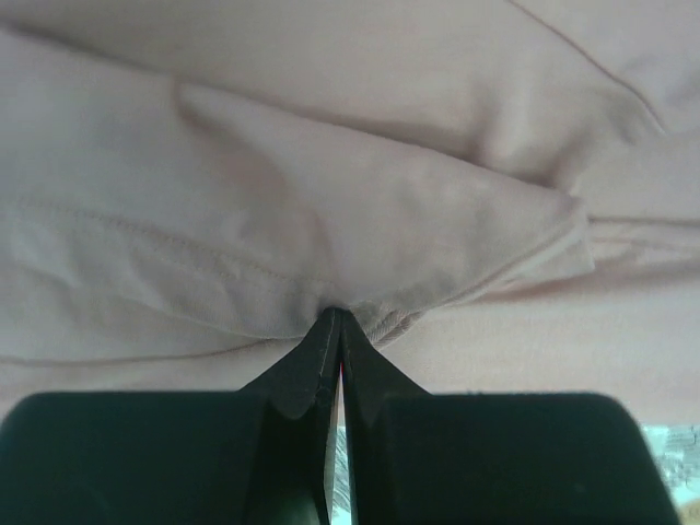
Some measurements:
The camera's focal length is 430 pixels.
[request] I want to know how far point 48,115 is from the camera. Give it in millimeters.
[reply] Point 48,115 sits about 121 millimeters away.
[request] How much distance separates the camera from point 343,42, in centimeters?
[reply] Roughly 12.0 centimeters.
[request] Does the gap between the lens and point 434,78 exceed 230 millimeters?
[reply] nope
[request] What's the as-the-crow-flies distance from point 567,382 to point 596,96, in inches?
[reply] Approximately 4.7 inches.
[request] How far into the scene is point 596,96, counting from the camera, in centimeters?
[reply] It's roughly 13.1 centimeters from the lens.
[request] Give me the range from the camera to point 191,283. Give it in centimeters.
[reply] About 14.7 centimeters from the camera.
